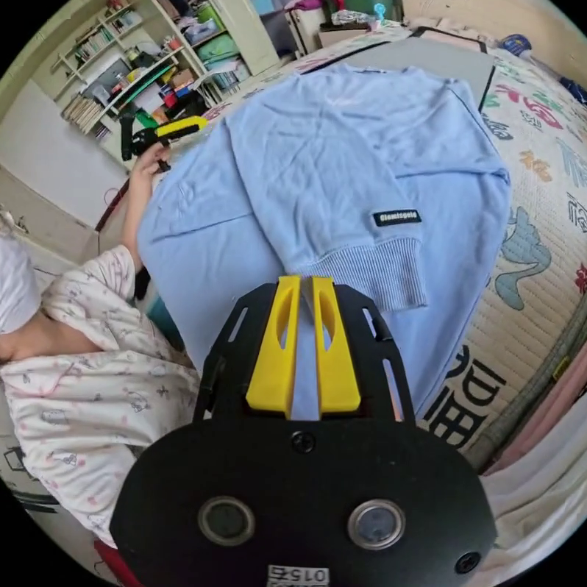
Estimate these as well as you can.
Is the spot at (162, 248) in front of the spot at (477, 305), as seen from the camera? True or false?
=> false
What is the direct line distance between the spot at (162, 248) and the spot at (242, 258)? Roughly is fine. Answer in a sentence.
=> The distance separating the spot at (162, 248) and the spot at (242, 258) is roughly 217 millimetres.
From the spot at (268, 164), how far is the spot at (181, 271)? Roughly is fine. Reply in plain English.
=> Straight-line distance, the spot at (268, 164) to the spot at (181, 271): 239 millimetres.
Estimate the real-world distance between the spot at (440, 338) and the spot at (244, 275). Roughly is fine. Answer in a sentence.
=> The straight-line distance between the spot at (440, 338) and the spot at (244, 275) is 256 millimetres.
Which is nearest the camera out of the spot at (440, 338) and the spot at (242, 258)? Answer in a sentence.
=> In the comparison between the spot at (440, 338) and the spot at (242, 258), the closer to the camera is the spot at (440, 338).
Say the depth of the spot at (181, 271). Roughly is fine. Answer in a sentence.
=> The distance between the lens and the spot at (181, 271) is 339 millimetres.
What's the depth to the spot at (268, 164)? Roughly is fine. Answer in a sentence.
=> The spot at (268, 164) lies at roughly 316 millimetres from the camera.
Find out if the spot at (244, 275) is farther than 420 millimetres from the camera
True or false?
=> false
